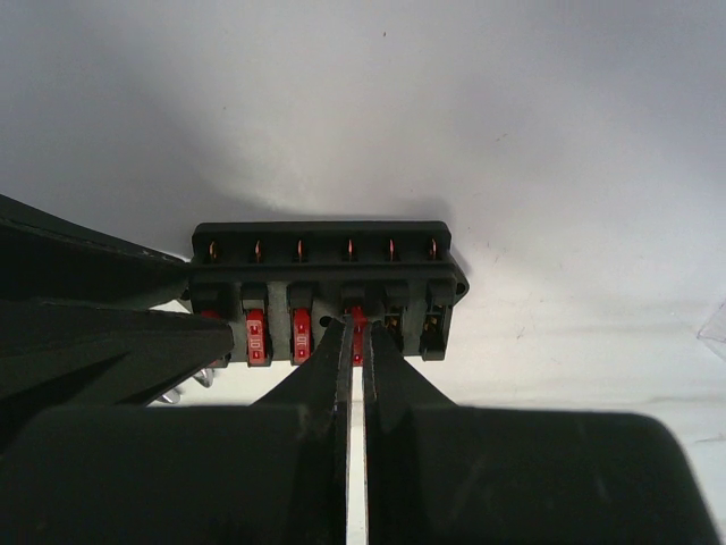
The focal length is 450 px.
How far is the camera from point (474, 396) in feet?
0.733

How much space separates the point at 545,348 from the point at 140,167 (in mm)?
187

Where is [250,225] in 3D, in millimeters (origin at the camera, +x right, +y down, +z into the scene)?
(-41, -18, 159)

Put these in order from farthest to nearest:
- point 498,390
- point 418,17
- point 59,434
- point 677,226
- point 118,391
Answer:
point 498,390
point 677,226
point 418,17
point 118,391
point 59,434

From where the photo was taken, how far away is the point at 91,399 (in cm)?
10.9

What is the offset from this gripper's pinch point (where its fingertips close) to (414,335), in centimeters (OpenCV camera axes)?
(2.3, 0.4, 1.5)

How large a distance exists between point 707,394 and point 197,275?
0.869ft

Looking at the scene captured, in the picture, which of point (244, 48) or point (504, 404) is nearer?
point (244, 48)

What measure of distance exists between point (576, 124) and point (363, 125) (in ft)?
0.249

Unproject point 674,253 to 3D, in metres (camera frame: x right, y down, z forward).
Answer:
(0.132, -0.009, 0.189)

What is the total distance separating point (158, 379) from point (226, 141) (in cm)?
8.0

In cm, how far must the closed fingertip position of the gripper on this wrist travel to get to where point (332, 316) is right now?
1.1

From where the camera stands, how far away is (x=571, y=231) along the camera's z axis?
0.588 feet

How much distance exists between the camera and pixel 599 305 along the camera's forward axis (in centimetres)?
20.0

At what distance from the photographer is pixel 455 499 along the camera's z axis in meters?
0.029

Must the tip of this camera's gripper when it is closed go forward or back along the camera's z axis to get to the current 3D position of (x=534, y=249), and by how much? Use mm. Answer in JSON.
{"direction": "forward", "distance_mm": 33}

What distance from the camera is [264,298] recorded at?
0.485 feet

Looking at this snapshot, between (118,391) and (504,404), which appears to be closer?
(118,391)

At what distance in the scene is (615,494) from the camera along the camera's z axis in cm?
3.0

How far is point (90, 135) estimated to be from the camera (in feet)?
0.478

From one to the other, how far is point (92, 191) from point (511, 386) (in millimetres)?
200

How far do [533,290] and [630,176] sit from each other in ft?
0.189

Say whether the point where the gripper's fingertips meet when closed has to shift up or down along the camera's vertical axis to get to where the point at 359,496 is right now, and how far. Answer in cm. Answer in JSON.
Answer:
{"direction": "down", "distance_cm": 4.0}

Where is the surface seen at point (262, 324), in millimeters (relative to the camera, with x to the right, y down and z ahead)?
(-35, 16, 151)

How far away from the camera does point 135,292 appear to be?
14.5 cm

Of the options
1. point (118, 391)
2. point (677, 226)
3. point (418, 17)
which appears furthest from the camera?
point (677, 226)

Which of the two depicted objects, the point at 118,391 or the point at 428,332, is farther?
the point at 428,332
